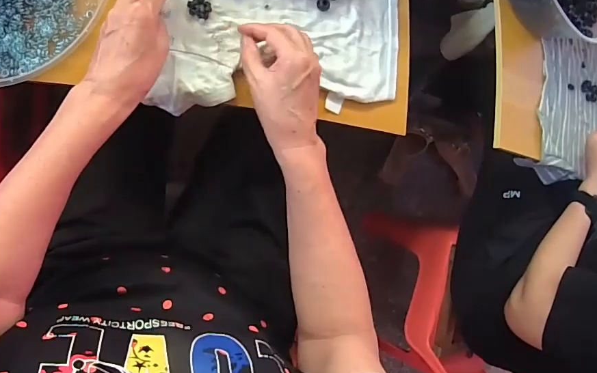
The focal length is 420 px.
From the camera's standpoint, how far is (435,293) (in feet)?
2.613

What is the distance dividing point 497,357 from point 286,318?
38.3 centimetres

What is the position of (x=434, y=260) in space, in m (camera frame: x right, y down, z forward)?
(0.286, 0.151, 0.833)

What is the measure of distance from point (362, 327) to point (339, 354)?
0.155 feet

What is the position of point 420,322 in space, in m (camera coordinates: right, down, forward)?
(0.256, 0.270, 0.800)

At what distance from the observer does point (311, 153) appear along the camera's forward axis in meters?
0.406

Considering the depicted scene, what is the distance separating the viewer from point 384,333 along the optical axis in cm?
114.7

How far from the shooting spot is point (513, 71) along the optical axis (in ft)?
1.766

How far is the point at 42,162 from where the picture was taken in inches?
11.56

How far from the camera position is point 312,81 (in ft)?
1.293

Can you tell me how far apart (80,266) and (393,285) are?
2.817 ft

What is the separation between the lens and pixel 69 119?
30.7 centimetres

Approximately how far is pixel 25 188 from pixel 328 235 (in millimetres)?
278

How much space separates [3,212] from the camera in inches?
10.80

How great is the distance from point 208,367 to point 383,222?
2.827ft

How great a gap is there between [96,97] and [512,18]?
571 mm

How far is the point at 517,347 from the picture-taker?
21.06 inches

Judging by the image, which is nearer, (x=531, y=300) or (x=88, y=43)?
(x=88, y=43)

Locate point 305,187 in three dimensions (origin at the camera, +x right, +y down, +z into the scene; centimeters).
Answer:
(0.6, 0.1, 40.5)
